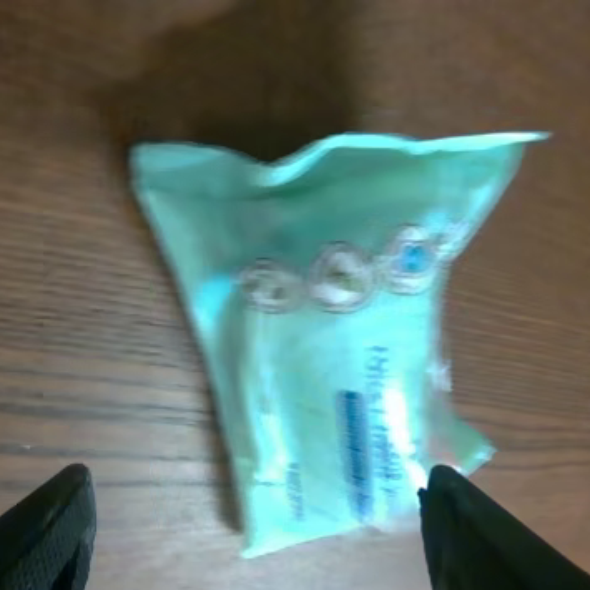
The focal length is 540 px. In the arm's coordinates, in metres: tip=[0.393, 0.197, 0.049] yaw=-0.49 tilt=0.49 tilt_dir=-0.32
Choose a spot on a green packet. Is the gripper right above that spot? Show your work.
Green packet: pixel (313, 240)
Spot straight below the gripper: (152, 364)
Offset right in the image: about 0.030 m
Offset up in the image: about 0.037 m
Image right, in the arm's axes = (cos(yaw), sin(yaw)) = (cos(-0.49), sin(-0.49)) = (0.882, -0.471)
Image up, in the arm's axes = (-sin(yaw), cos(yaw)) = (0.471, 0.882)
Move = offset right * image right + offset up * image up = 0.030 * (0.882, -0.471) + 0.037 * (0.471, 0.882) = (0.044, 0.019) m
Target = tip + move = (0.393, 0.197) + (0.044, 0.019) = (0.437, 0.216) m
Distance to move = sqrt(0.044^2 + 0.019^2) = 0.048 m
Lined up (within 0.02 m)? 0.048 >= 0.02, so no
